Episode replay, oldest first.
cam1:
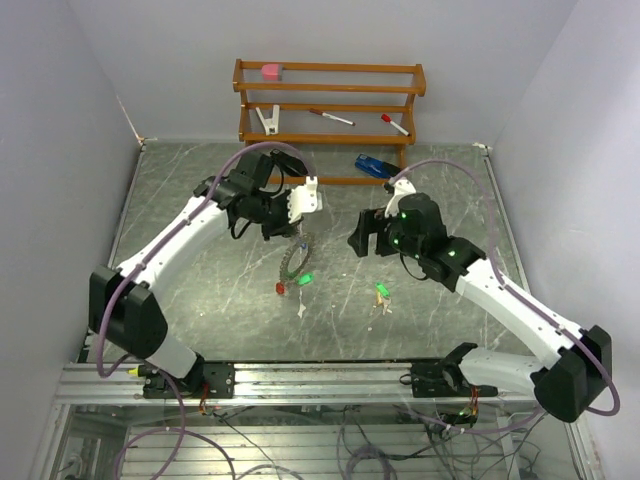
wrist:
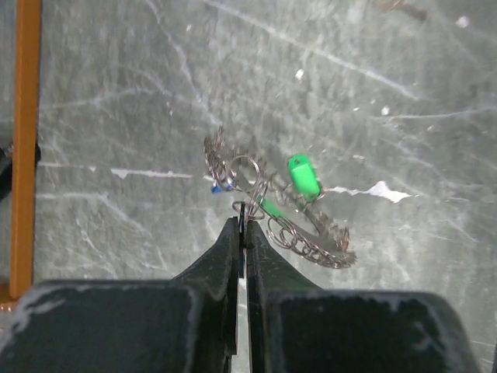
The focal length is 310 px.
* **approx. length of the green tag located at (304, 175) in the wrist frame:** 51mm
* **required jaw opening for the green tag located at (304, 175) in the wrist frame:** 27mm
